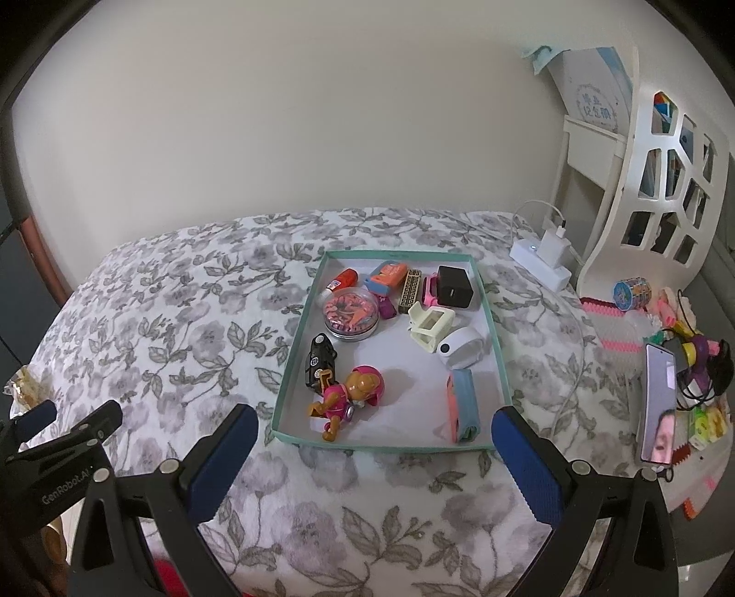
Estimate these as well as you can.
Input: In this picture, how far from the camera is the white power strip at 540,264? No need to be exact. Answer in a sentence.
Output: The white power strip at 540,264 is at a depth of 40 cm.
Input: Please verify whether the lens is less than 50 cm from the white oval gadget at 462,349.
Output: yes
Input: What's the camera's distance to the teal tray at 294,363? No need to be exact. Tell me briefly.
Output: The depth of the teal tray at 294,363 is 31 cm.
Input: Can you measure the pink-and-blue case at 462,407 to the black cube at 454,287? No need to be exact. Answer in a sentence.
Output: A straight line from the pink-and-blue case at 462,407 to the black cube at 454,287 would be 15 cm long.
Input: Tell me how far it is between the black toy car at 320,363 and the spot at pixel 144,347. No need to be exact. Answer in a sentence.
Output: The distance separating the black toy car at 320,363 and the spot at pixel 144,347 is roughly 32 cm.
Input: what is distance of the small red bottle at 342,279 to the camera
No need to be exact. Answer in a sentence.
Output: The small red bottle at 342,279 has a depth from the camera of 39 cm.
Input: The black toy car at 320,363 is how far from the camera? No need to be exact. Answer in a sentence.
Output: In this image, the depth of the black toy car at 320,363 is roughly 28 cm.
Input: how much behind the spot at pixel 392,493 is the black cube at 454,287
No need to be exact. Answer in a sentence.
Output: Behind the spot at pixel 392,493, at a greater camera distance, sits the black cube at 454,287, by 11 cm.
